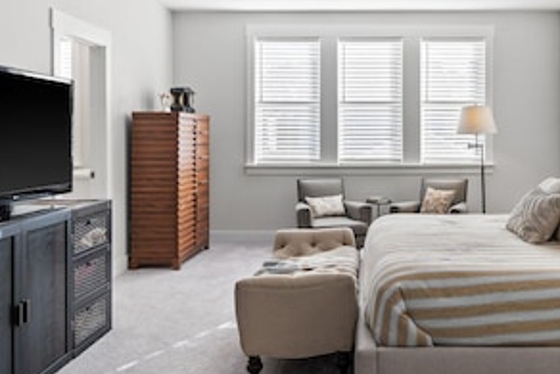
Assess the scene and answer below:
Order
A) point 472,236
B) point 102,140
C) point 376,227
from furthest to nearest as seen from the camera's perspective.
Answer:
point 102,140 > point 376,227 > point 472,236

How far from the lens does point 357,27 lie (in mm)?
6733

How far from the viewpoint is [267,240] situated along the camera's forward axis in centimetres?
703

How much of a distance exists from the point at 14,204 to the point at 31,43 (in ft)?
3.90

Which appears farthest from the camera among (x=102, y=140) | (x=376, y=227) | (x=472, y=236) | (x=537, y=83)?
(x=537, y=83)

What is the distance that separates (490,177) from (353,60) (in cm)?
204

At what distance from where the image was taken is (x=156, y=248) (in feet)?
19.3

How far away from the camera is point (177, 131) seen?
19.1 ft

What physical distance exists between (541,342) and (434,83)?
468cm

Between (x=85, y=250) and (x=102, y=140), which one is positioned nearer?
(x=85, y=250)

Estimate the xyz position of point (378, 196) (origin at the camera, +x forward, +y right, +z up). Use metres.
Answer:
(6.84, 1.13, -0.10)

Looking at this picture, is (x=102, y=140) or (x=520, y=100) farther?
(x=520, y=100)

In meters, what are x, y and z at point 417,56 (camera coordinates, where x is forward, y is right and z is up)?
(6.70, 1.56, 1.48)

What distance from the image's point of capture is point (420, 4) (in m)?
6.24

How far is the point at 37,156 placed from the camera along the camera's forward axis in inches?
142

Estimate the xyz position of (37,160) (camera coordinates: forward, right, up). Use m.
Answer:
(3.59, -1.30, 0.16)

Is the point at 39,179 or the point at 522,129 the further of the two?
the point at 522,129

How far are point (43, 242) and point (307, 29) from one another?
14.0 feet

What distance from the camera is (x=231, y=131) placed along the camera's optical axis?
23.2 ft

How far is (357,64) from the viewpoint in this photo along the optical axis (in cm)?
680

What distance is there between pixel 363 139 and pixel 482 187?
143 cm

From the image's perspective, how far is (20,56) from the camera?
4.08 m

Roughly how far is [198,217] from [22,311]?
3.34 metres
